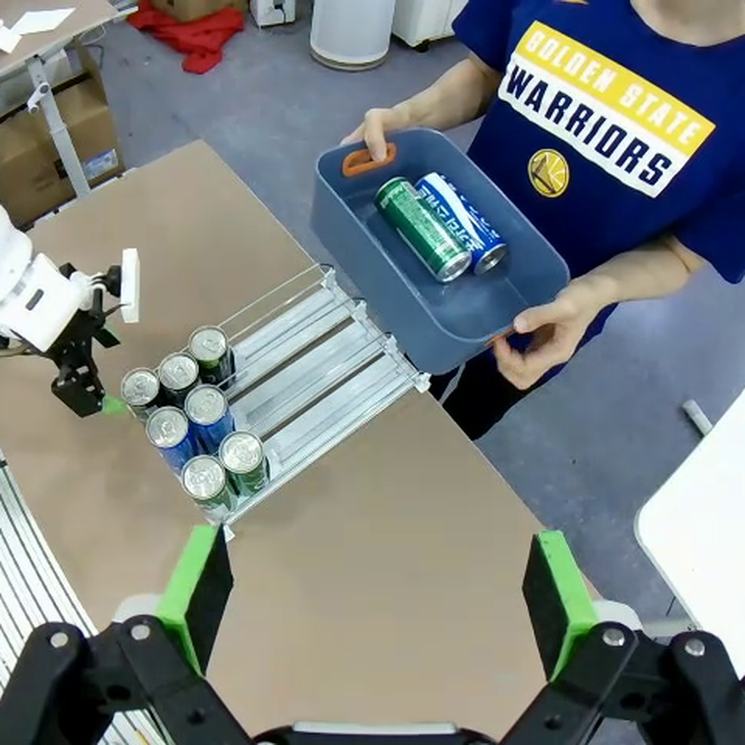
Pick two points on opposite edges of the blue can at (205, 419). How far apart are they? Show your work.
Physical span: about 5.0 cm
Endpoints: (191, 426), (228, 410)
Span in the image = sqrt((228 - 191)^2 + (426 - 410)^2) = 40 px
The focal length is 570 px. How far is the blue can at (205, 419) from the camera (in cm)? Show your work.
Distance = focal length * physical span / span in the image = 570 * 5.0 / 40 = 71.2 cm
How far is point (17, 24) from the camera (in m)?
1.295
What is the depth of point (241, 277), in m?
0.935
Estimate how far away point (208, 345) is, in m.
0.746
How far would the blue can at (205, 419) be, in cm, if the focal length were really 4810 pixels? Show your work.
Distance = focal length * physical span / span in the image = 4810 * 5.0 / 40 = 601.2 cm
